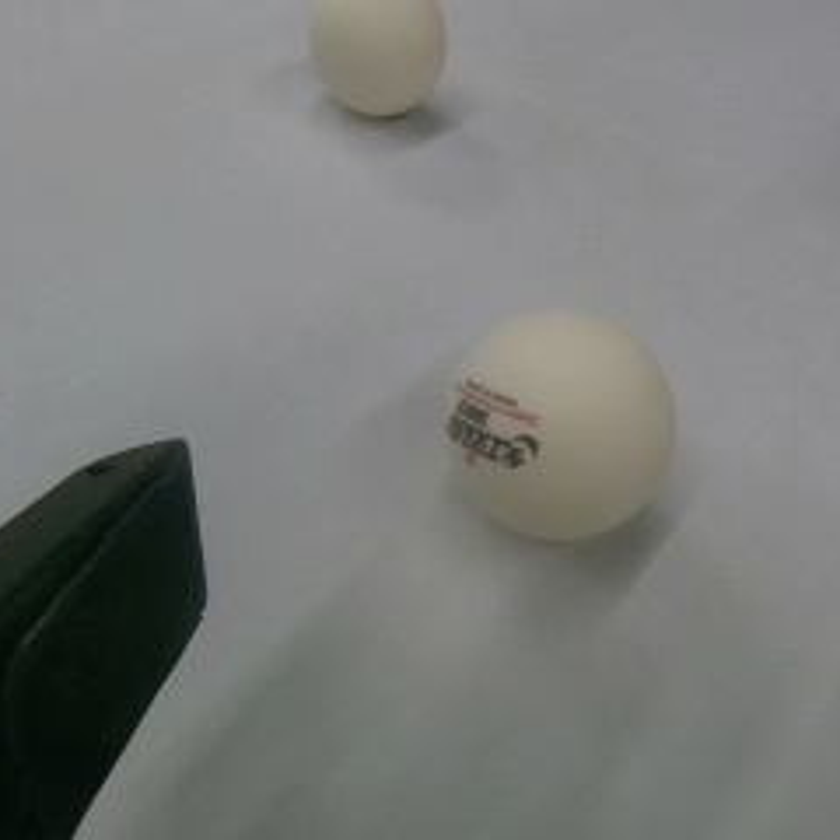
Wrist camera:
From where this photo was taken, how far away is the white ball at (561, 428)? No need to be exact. 12 centimeters
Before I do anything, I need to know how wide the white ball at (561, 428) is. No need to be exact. 4 centimeters
